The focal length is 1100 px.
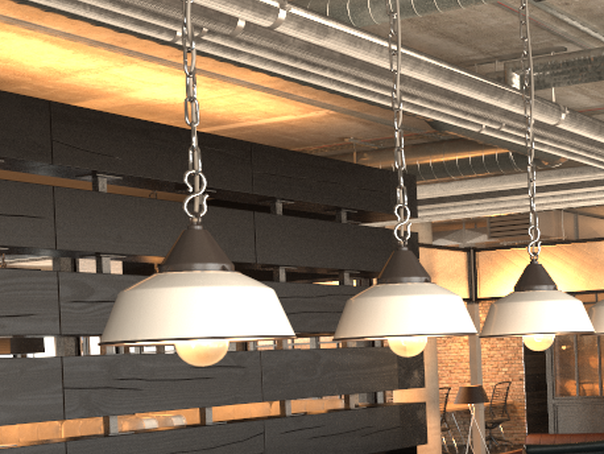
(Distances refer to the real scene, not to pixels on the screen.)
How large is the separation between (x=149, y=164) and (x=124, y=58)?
2.03 ft

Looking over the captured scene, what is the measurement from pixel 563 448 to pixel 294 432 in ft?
8.39

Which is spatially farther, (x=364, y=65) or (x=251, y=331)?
(x=364, y=65)

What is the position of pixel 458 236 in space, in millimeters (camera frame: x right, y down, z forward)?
(1798, 86, 13514)

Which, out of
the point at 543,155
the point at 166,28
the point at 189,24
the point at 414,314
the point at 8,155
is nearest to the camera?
the point at 189,24

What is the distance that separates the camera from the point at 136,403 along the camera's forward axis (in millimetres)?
5884

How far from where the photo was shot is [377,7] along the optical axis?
4.55 m

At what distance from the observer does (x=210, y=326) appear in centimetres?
223

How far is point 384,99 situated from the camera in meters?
5.48

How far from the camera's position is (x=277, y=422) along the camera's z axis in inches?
258

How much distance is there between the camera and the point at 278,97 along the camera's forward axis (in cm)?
715

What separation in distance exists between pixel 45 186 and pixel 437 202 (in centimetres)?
378

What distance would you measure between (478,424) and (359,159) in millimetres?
5274

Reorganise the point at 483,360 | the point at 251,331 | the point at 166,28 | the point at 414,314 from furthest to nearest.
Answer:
1. the point at 483,360
2. the point at 166,28
3. the point at 414,314
4. the point at 251,331

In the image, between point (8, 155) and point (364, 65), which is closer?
point (364, 65)

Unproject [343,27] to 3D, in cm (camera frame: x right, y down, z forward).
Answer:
(17, -76, 450)

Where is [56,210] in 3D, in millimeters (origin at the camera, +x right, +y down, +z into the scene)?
(-1036, -53, 5703)

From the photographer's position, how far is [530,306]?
3.25 m

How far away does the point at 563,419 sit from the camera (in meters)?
13.1

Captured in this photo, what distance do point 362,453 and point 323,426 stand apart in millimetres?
387

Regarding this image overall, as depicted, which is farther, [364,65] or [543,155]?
[543,155]

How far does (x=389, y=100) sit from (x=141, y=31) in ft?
4.56

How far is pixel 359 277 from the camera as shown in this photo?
25.8 feet
